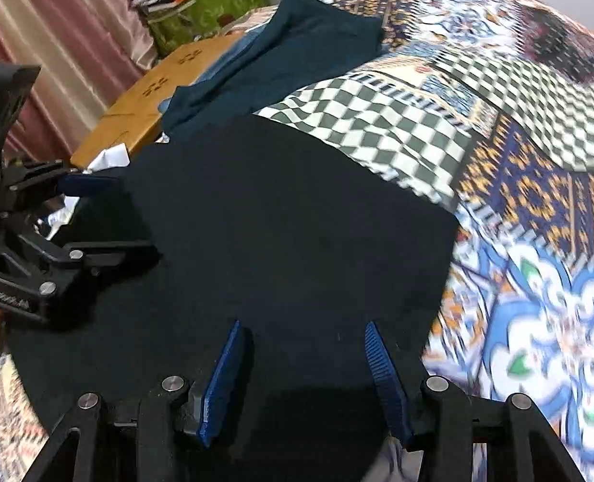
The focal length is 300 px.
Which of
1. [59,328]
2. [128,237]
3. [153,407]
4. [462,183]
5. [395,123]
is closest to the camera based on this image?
[153,407]

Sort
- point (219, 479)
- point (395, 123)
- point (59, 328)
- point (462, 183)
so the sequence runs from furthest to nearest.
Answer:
point (395, 123) > point (462, 183) > point (59, 328) > point (219, 479)

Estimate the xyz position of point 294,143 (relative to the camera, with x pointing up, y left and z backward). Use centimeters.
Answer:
(6.0, 0.2, -17.5)

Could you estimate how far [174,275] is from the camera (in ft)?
0.455

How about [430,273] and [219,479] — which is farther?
[430,273]

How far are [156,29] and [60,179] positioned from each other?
172.2 centimetres

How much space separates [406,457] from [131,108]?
2.593 feet

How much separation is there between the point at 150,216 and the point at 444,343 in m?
0.174

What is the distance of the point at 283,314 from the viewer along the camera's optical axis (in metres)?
0.122

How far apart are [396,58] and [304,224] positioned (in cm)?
22.4

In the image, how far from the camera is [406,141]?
0.205 m

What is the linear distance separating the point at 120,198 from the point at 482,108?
30.2cm

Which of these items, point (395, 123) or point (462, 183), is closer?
point (462, 183)

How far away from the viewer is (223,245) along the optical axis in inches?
5.62

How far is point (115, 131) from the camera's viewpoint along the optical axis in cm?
56.0

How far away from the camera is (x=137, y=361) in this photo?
110 millimetres

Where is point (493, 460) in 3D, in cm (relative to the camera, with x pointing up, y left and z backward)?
(-5.7, -5.2, -4.9)

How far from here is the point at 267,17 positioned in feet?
2.391

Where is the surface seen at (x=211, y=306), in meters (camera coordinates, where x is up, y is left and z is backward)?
(-0.029, 0.039, -0.128)

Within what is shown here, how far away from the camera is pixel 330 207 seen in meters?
0.147

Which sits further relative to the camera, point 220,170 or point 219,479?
point 220,170

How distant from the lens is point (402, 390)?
69mm

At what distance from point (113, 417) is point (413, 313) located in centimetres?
12.2
